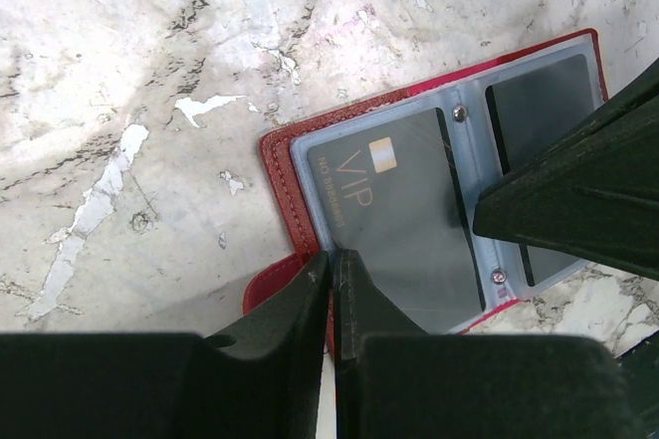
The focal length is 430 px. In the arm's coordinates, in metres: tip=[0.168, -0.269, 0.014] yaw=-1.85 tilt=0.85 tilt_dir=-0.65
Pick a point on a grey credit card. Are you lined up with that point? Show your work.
Grey credit card: at (382, 169)
Spot straight below the gripper: (324, 254)
Gap right in the picture ≈ 0.020 m
Gap up in the picture ≈ 0.031 m
Picture right, in the arm's axes = (cos(yaw), sin(yaw)) = (cos(-1.85), sin(-1.85)) = (-0.276, -0.961)
Picture up, in the arm's axes = (-sin(yaw), cos(yaw)) = (0.961, -0.276)
Move = gap right × picture right + gap up × picture up = 0.020 × (-0.276, -0.961) + 0.031 × (0.961, -0.276) = (0.024, -0.028) m
Target = tip + move = (0.168, -0.269) + (0.024, -0.028) = (0.192, -0.297) m
Distance to move = √(0.024² + (-0.028)²) = 0.037 m
Lined up (within 0.02 m)? 0.037 ≥ 0.02, so no
